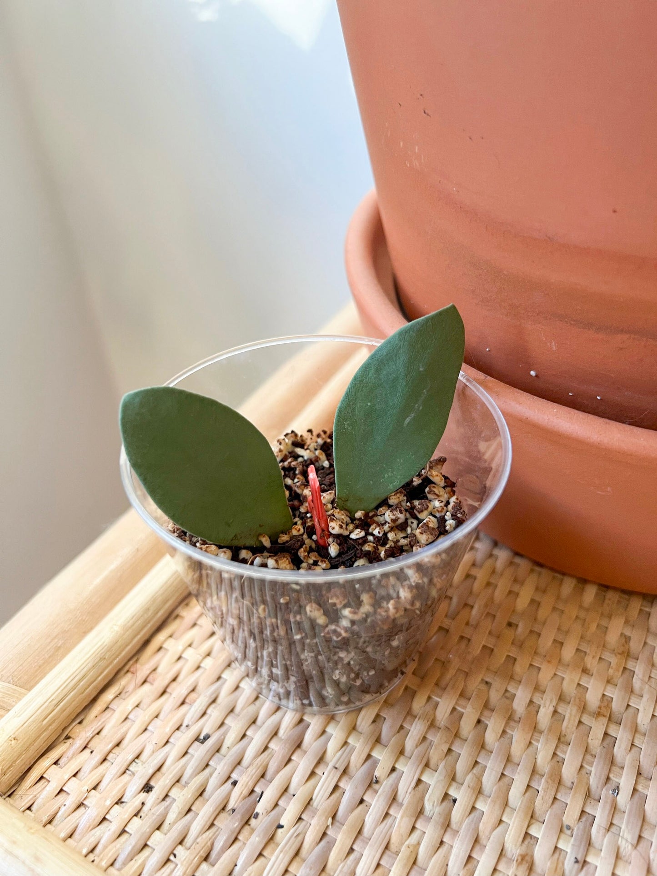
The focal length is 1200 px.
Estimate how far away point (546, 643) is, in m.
0.335
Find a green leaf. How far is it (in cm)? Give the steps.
Location: (396, 409)
Edge pixels: (345, 509), (452, 304)
Span in pixels = √((452 - 345)² + (509 - 304)²) = 231 px
True span ≈ 5.9 cm
Depth = focal length × true span / span in pixels = 1200 × 5.9 / 231 = 30.6 cm
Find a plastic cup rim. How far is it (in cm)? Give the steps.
Location: (334, 571)
Edge pixels: (124, 487), (508, 477)
Span in pixels = √((508 - 124)² + (487 - 477)²) = 384 px
True span ≈ 9.1 cm
Depth = focal length × true span / span in pixels = 1200 × 9.1 / 384 = 28.4 cm
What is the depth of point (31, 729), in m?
0.320
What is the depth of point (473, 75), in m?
0.263
